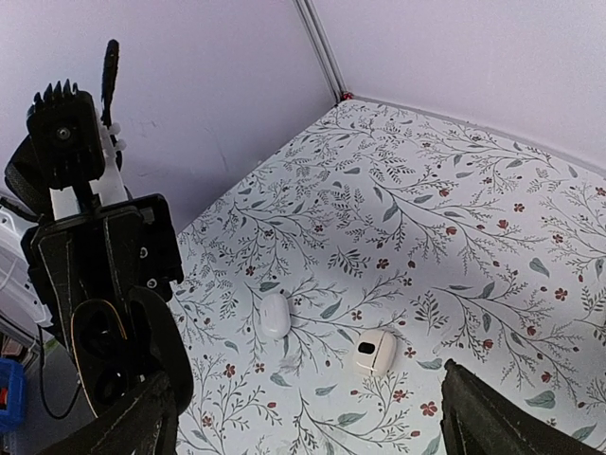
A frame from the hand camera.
I want to know how far the point at (x=352, y=30) is from the camera.
(A) 210.4 in
(B) 24.4 in
(C) 50.0 in
(D) 102.5 in
Answer: B
Could you work out the distance between the point at (x=325, y=372) and the point at (x=528, y=264)?
(A) 7.1 in
(B) 10.9 in
(C) 16.9 in
(D) 26.2 in
Answer: B
what is distance of the point at (x=528, y=264) to the camera
(A) 12.9 in
(B) 20.9 in
(C) 7.9 in
(D) 4.9 in
Answer: A
distance from camera to the point at (x=417, y=104)?
(A) 72.6 in
(B) 25.2 in
(C) 14.9 in
(D) 42.8 in
Answer: B
distance from camera to the point at (x=481, y=376)?
(A) 10.8 in
(B) 7.1 in
Answer: A
